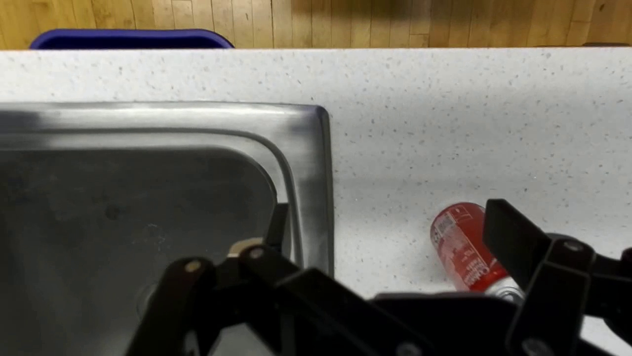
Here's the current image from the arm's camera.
The front-to-back separation from pixel column 230, row 82 back to pixel column 439, row 275 is 5.9cm.
In the comparison between pixel column 15, row 52 and pixel column 604, row 248, the closer to the camera is pixel column 15, row 52.
The estimated distance from pixel column 439, row 275 to pixel column 9, row 129 is 39.7cm.
A straight line from pixel column 15, row 52 to pixel column 230, row 82 would be 16.8cm long.
Pixel column 259, row 41 lies at roughly 108.7cm from the camera.
The vector from pixel column 183, row 23 to pixel column 604, row 248 has a length of 111.9cm.
